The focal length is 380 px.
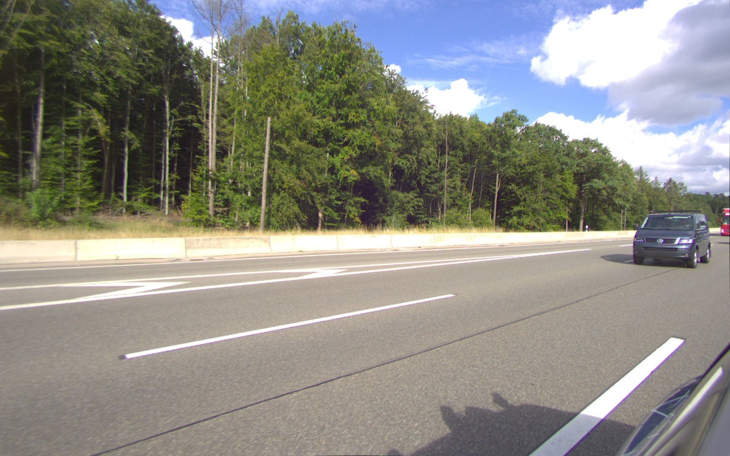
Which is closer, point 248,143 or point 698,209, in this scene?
point 698,209

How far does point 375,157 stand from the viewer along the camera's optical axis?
5489cm

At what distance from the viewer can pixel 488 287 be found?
8720 mm

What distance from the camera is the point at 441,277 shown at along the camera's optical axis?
1018cm

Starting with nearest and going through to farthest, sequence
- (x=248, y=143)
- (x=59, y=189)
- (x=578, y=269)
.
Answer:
(x=578, y=269) < (x=248, y=143) < (x=59, y=189)

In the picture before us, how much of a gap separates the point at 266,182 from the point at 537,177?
6140 cm

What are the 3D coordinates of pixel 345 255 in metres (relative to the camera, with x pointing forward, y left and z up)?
(16.41, 0.65, -1.35)

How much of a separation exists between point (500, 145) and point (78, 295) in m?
68.3

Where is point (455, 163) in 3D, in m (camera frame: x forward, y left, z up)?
(71.82, -18.17, 11.03)

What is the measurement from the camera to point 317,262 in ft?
44.7

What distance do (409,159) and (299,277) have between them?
171ft

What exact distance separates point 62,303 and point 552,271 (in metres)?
12.2

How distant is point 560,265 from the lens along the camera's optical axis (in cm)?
1364

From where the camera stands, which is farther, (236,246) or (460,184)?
(460,184)

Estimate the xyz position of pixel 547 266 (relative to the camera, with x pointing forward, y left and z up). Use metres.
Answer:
(13.03, -6.46, -1.43)

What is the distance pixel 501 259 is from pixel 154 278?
12.5 meters

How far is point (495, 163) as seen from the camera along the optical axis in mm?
76750

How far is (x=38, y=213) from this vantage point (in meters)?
25.0

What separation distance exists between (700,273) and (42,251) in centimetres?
2126

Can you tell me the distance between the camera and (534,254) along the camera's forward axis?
1843cm

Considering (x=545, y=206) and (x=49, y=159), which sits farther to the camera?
(x=545, y=206)

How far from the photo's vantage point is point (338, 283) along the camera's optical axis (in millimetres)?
9087

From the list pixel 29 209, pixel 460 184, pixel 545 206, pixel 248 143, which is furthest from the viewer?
pixel 545 206
